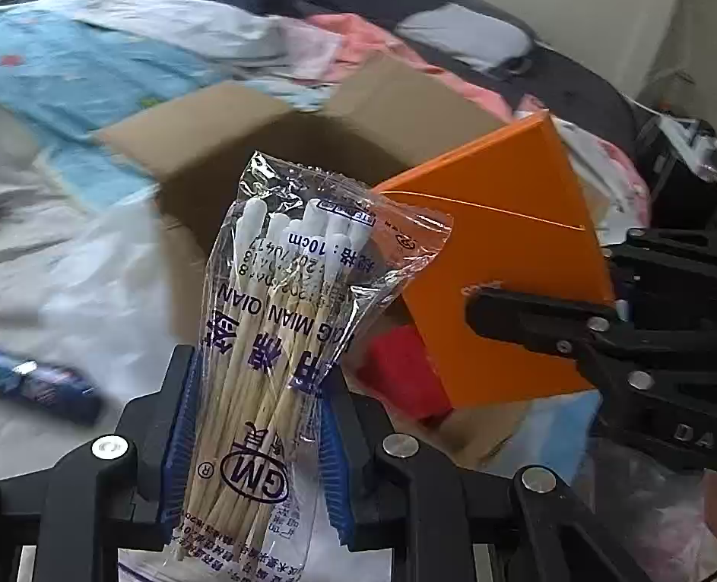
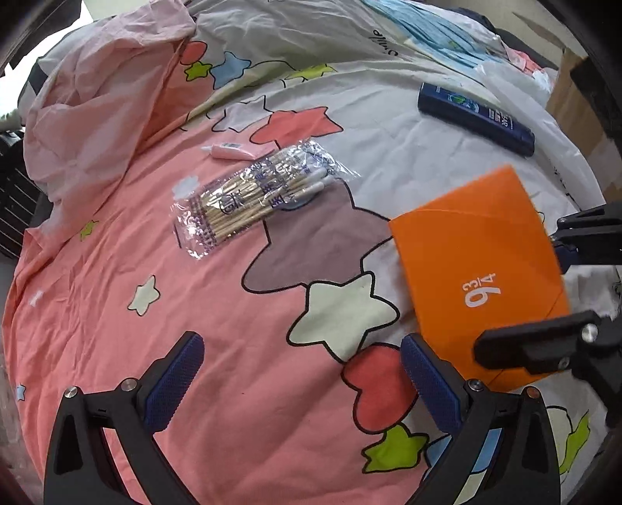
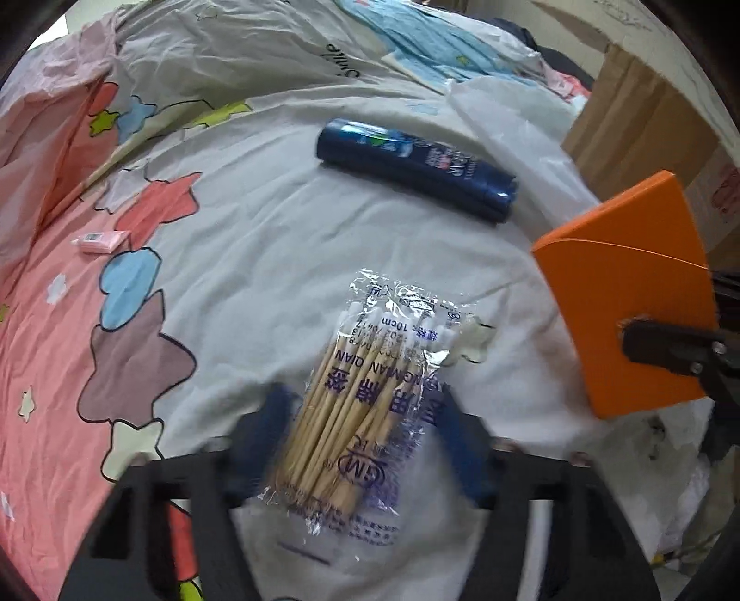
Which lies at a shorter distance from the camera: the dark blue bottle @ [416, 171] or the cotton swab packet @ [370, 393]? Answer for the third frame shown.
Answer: the cotton swab packet
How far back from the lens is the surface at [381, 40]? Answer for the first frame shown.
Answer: 30.9 inches
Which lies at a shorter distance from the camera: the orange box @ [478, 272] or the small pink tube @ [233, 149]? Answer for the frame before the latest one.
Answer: the orange box
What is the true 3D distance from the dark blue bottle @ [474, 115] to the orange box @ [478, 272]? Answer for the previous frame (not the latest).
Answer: 7.2 inches
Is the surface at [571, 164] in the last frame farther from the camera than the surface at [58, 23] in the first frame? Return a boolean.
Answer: false
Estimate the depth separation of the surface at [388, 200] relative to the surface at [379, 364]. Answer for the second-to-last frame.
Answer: 1.5 inches
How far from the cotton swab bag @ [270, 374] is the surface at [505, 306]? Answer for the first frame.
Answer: 3.3 inches
